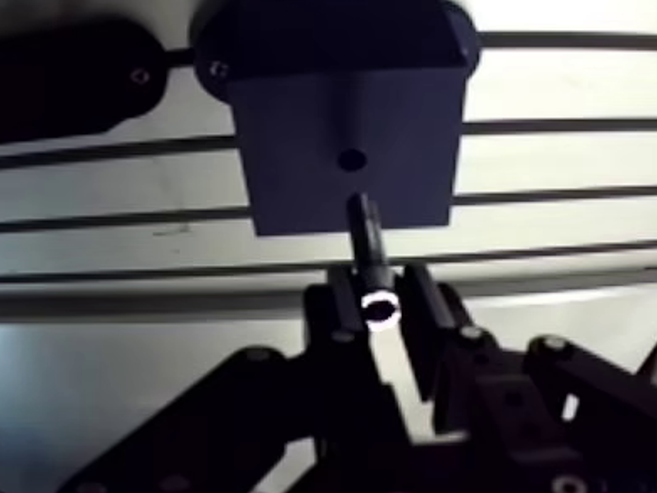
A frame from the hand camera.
**camera to the bolt located at column 365, row 233 distance pls
Measure in millimeters. Leave out the unit.**
190

**For this image, determine the depth of pixel column 535, row 402. Measure in millimeters. Leave out the unit.**
108

**How far away from the viewer does pixel column 454, row 332 sit in millimeters? Leave out the unit.**
143

**How big is the depth gap between pixel column 103, row 433 and pixel column 152, row 352 in millimeters? Leave out the unit.**
115

**Give me the range from the camera to pixel column 388, row 0. Measure in millimeters. Leave out the unit.**
215

**Tell me: pixel column 293, row 201 or pixel column 187, row 68, which is nearer the camera?**
pixel column 293, row 201

